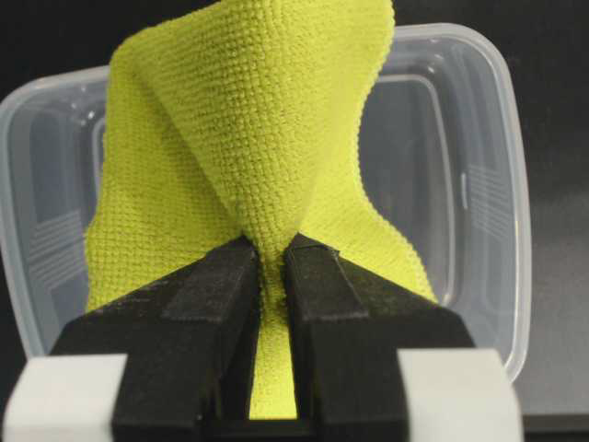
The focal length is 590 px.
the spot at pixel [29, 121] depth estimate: 0.257 m
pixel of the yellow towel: [249, 157]
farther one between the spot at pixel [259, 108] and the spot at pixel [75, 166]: the spot at pixel [75, 166]
